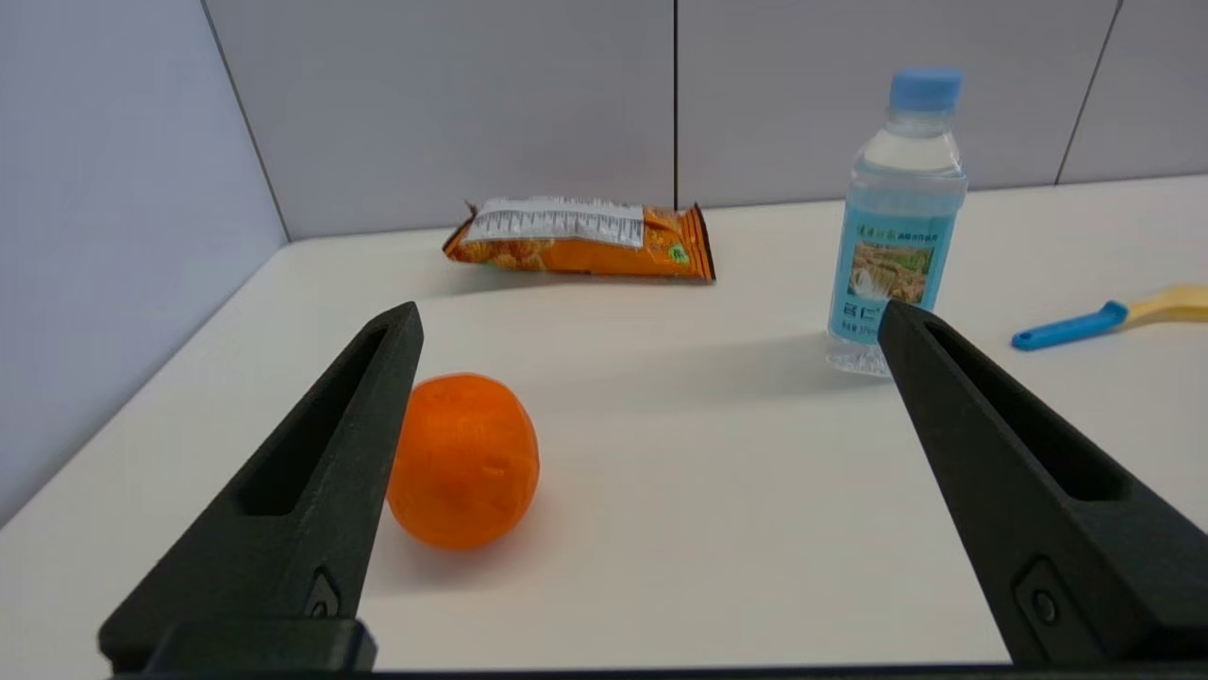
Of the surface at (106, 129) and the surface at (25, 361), the surface at (25, 361) is lower.
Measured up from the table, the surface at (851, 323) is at 3.6 cm.
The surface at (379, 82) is 14.4 cm above the table.
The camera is 23.5 cm above the table.
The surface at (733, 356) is 0.0 cm above the table.
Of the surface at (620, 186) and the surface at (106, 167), the surface at (106, 167) is higher.
